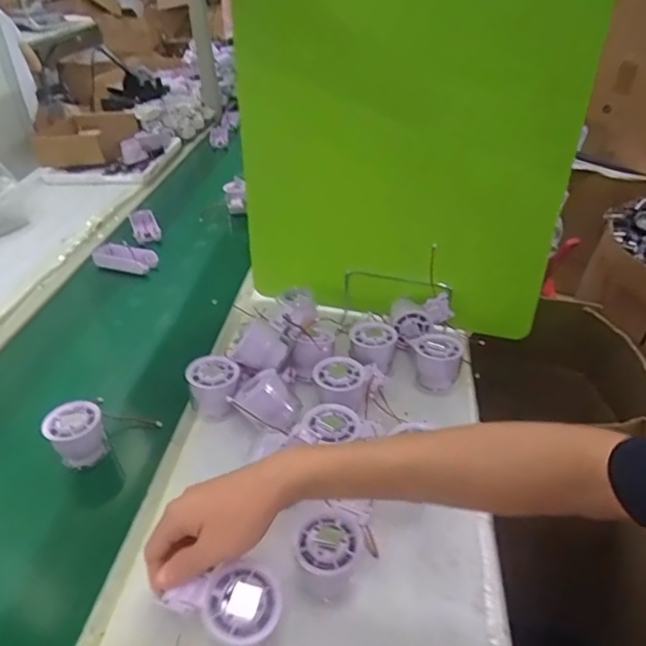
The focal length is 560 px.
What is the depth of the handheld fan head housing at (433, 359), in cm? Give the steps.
Edge pixels: (436, 332), (436, 393)
Real size ≈ 7.4 cm
Size in the image = 393 − 332 = 61 px
Distance = focal length × real size ÷ size in the image = 560 × 7.4 ÷ 61 = 67.9 cm
